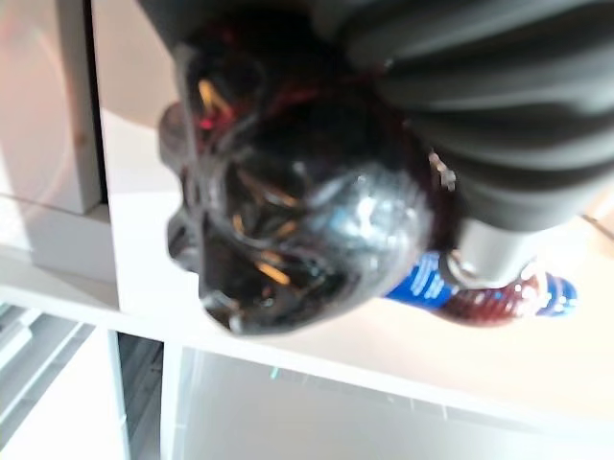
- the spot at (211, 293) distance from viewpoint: 2.7 inches
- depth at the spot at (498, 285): 3.6 inches
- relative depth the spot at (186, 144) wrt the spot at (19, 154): -3.1 inches
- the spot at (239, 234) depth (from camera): 2.5 inches
